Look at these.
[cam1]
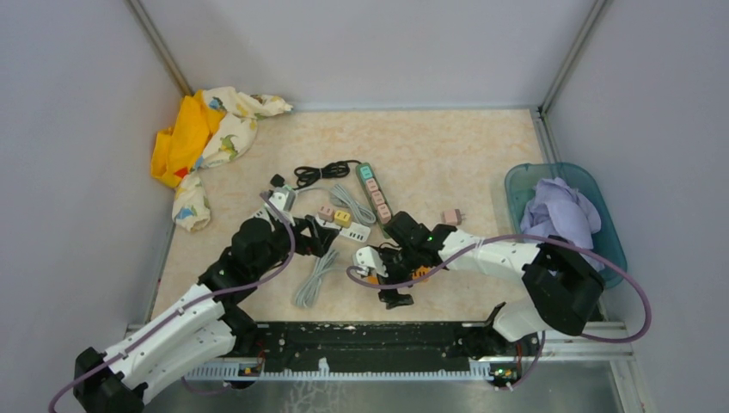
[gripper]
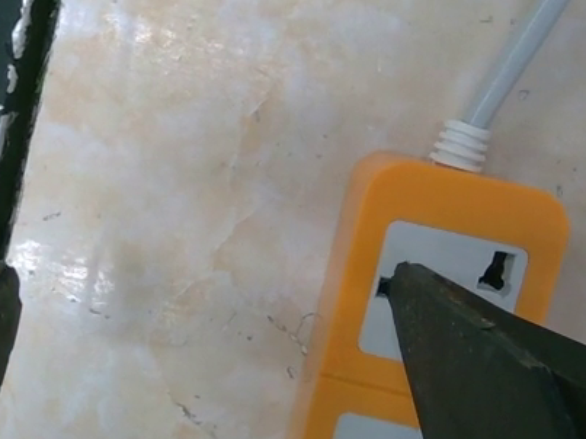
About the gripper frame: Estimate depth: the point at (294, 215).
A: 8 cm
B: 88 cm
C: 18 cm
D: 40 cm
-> C
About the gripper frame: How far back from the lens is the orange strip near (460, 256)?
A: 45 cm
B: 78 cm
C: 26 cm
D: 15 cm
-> D
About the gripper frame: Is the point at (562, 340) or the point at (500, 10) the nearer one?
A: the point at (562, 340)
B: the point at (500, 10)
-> A
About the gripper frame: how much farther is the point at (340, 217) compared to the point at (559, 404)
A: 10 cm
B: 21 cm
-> A
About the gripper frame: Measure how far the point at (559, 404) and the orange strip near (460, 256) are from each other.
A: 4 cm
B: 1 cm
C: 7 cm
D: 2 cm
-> C
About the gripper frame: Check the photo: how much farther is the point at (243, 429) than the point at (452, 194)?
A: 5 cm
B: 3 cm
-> A
